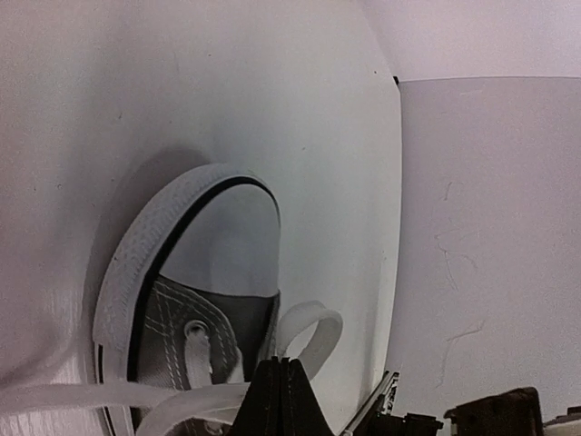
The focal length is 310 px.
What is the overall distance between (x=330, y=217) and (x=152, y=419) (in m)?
0.256

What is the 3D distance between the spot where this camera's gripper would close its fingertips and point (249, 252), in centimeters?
5.2

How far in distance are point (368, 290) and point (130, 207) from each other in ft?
1.323

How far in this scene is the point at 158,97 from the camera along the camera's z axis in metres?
0.135

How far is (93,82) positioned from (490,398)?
24.3 centimetres

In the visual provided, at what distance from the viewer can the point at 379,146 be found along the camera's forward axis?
0.492 meters

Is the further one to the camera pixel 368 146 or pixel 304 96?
pixel 368 146

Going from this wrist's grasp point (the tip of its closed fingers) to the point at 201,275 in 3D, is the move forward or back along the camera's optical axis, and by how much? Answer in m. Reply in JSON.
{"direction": "forward", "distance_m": 0.018}

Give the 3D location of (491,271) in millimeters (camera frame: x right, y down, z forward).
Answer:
(471, 132, 580)

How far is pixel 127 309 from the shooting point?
0.098m

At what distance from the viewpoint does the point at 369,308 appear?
0.462 m

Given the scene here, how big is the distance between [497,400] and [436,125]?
0.720 metres

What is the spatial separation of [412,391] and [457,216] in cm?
43.6

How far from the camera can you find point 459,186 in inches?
25.49

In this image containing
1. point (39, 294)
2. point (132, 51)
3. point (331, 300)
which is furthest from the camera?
point (331, 300)

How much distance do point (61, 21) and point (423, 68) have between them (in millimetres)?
791

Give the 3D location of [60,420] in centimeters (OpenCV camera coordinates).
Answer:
(-9.3, 8.7, 8.5)

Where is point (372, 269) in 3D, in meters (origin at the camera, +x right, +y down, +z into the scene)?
(0.143, 0.090, 0.471)

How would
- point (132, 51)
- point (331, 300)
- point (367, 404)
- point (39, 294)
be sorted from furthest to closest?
point (367, 404) > point (331, 300) > point (132, 51) > point (39, 294)

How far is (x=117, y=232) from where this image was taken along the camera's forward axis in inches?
4.72

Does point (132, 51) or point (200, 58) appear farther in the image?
point (200, 58)

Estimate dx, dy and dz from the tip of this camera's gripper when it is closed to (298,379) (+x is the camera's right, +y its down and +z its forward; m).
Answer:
(0.004, -0.006, -0.017)

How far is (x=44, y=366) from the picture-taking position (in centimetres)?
8.5

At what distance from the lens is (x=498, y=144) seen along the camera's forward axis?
606mm

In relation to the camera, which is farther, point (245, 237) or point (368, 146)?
point (368, 146)

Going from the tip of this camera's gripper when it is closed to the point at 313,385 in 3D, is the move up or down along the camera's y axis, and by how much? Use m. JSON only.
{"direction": "down", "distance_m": 0.134}

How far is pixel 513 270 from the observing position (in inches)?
21.74
